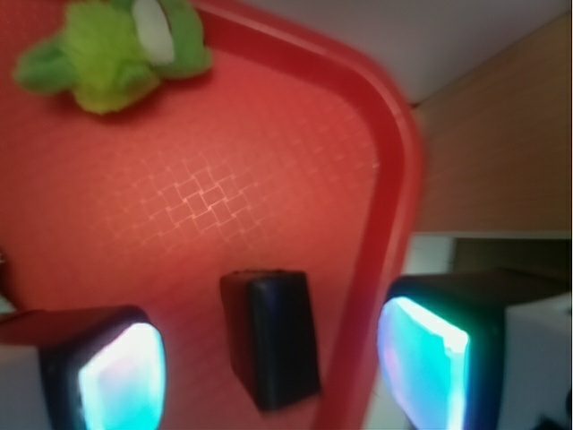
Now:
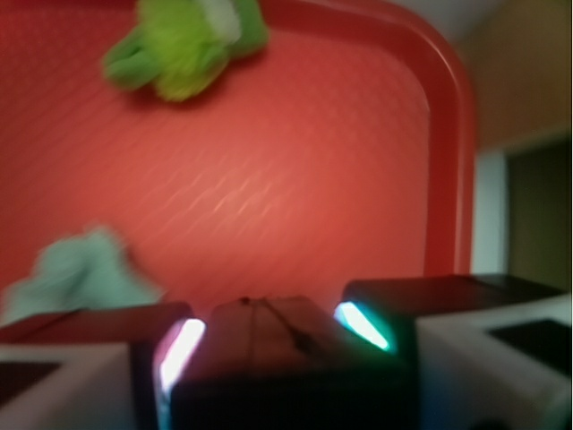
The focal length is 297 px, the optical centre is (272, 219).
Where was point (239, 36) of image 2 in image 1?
[172, 58]
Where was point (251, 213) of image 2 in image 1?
[159, 246]
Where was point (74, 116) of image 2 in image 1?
out of view
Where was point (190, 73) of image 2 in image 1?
[106, 89]
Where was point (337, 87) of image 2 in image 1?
[281, 127]
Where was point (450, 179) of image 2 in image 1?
[381, 245]
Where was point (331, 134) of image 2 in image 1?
[264, 176]
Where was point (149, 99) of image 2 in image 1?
[69, 107]
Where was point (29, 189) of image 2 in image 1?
out of view
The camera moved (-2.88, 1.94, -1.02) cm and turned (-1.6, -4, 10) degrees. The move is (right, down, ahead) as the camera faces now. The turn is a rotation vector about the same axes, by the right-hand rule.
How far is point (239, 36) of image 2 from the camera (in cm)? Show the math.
Match in image 1: (172, 58)
Lens distortion: small
With the camera's turn undone = (172, 58) rotated by (1.6, 4, -10) degrees = (167, 69)
Shift in x = 167 − 239 = -72 px
Pixels from centre = 167 − 272 = -105 px
Depth = (focal length × move right − pixels from centre × move ahead) / shift = (297 × (-2.88) − (-105) × (-1.02)) / (-72) = (-855.36 − 107.1) / (-72) = -962.46 / (-72) = 13.4 cm
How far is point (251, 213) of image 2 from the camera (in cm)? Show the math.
Match in image 1: (159, 246)
Lens distortion: small
With the camera's turn undone = (159, 246) rotated by (1.6, 4, -10) degrees = (188, 254)
Shift in x = 188 − 251 = -63 px
Pixels from centre = 188 − 272 = -84 px
Depth = (focal length × move right − pixels from centre × move ahead) / shift = (297 × (-2.88) − (-84) × (-1.02)) / (-63) = (-855.36 − 85.68) / (-63) = -941.04 / (-63) = 14.9 cm
